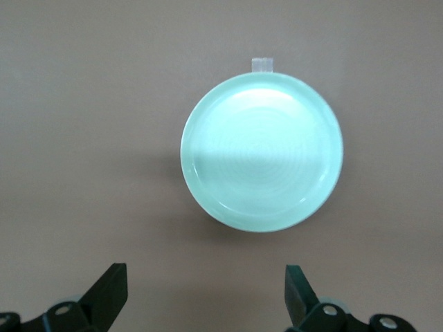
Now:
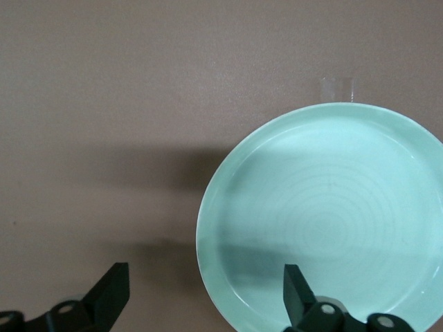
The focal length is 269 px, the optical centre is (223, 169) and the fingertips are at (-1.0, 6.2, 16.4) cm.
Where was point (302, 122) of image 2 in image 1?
[241, 85]
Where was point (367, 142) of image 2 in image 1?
[280, 97]
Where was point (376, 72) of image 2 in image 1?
[285, 53]
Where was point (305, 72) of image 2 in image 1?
[243, 55]
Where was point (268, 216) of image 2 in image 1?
[224, 144]
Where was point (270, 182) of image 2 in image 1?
[224, 123]
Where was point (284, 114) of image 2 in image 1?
[228, 79]
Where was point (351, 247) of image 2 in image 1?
[276, 162]
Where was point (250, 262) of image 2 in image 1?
[214, 173]
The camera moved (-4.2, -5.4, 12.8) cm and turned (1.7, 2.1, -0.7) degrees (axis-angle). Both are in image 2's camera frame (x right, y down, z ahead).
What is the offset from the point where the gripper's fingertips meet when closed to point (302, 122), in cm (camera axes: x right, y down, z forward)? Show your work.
Match in image 1: (241, 85)
Lens distortion: small
Without the rotation = (241, 85) rotated by (-1.7, -2.1, 0.7) degrees = (232, 94)
Parallax in x = 232 − 302 = -70 px
Pixels from centre = 232 − 223 = 9 px
Depth = (focal length × move right − pixels from centre × move ahead) ÷ parallax = (269 × (-4.2) − 9 × 12.8) ÷ (-70) = (-1129.8 − 115.2) ÷ (-70) = -1245 ÷ (-70) = 17.8 cm
Right of the camera = (x − centre x) × depth ÷ focal length = (302 − 223) × 17.8 ÷ 269 = 5.2 cm
Down from the camera = (y − centre y) × depth ÷ focal length = (122 − 169) × 17.8 ÷ 269 = -3.1 cm
Offset = (right, down, depth) − fingertips = (5.2, -3.1, 17.8) − (-1.0, 6.2, 16.4) = (6.2, -9.3, 1.4) cm
Between the fingers? no
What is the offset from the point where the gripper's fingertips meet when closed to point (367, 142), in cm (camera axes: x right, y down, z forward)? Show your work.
Match in image 1: (280, 97)
Lens distortion: small
Without the rotation = (280, 97) rotated by (-1.7, -2.1, 0.7) degrees = (270, 107)
Parallax in x = 270 − 367 = -97 px
Pixels from centre = 270 − 223 = 47 px
Depth = (focal length × move right − pixels from centre × move ahead) ÷ parallax = (269 × (-4.2) − 47 × 12.8) ÷ (-97) = (-1129.8 − 601.6) ÷ (-97) = -1731.4 ÷ (-97) = 17.8 cm
Right of the camera = (x − centre x) × depth ÷ focal length = (367 − 223) × 17.8 ÷ 269 = 9.5 cm
Down from the camera = (y − centre y) × depth ÷ focal length = (142 − 169) × 17.8 ÷ 269 = -1.8 cm
Offset = (right, down, depth) − fingertips = (9.5, -1.8, 17.8) − (-1.0, 6.2, 16.4) = (10.5, -8.0, 1.4) cm
Between the fingers? no
